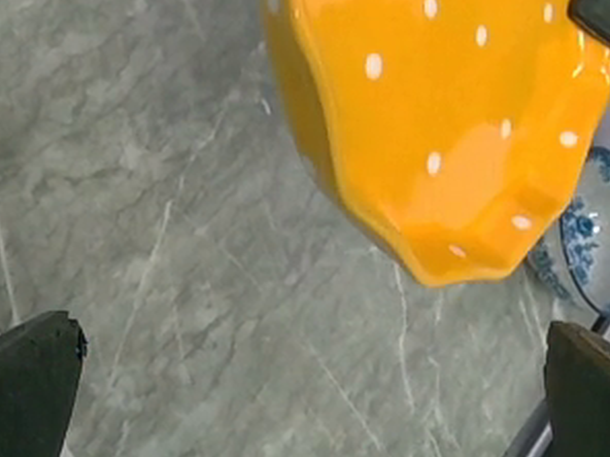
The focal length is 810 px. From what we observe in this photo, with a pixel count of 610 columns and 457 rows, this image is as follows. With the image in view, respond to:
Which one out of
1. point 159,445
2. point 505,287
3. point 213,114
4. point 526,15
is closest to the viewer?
point 526,15

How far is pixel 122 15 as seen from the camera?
0.397 metres

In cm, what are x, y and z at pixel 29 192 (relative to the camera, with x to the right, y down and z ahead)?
(-11.9, -1.6, 35.6)

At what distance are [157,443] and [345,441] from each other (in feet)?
0.381

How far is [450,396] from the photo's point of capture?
0.506m

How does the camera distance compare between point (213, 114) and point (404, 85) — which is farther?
point (213, 114)

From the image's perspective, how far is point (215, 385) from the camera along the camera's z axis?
0.401 meters

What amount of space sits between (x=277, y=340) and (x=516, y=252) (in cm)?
18.2

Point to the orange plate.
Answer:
(450, 11)

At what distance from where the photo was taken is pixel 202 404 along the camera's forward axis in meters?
0.395

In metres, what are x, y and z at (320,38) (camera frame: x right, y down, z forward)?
(0.004, -0.049, 0.208)

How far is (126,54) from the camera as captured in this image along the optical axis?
0.396m

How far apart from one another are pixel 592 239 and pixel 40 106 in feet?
1.326

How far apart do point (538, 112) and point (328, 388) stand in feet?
0.675

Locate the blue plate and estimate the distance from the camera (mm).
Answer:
[604,237], 588 mm

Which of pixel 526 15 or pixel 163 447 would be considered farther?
pixel 163 447

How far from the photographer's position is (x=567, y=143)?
1.010ft

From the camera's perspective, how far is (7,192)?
350mm

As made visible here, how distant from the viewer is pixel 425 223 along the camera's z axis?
0.259m
